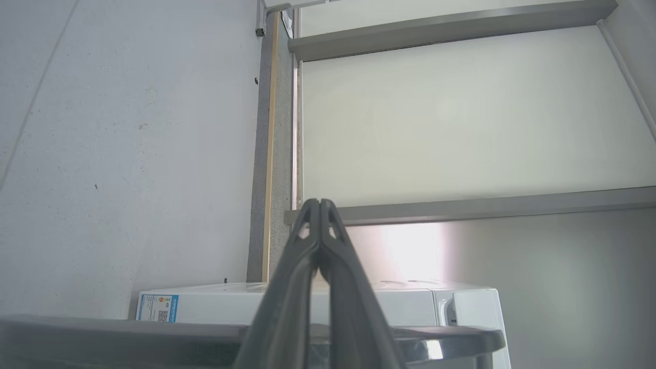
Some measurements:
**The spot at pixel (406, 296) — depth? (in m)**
around 0.462 m

